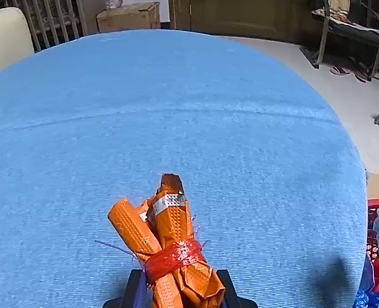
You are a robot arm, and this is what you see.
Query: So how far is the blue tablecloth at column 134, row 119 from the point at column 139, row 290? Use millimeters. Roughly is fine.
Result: 279 millimetres
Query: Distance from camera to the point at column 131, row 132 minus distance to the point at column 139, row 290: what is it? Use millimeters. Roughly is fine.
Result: 234 millimetres
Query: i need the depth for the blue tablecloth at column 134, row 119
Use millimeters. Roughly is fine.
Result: 350 millimetres
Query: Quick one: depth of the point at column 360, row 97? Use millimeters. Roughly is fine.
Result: 1729 millimetres
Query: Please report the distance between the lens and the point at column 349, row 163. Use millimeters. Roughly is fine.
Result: 292 millimetres
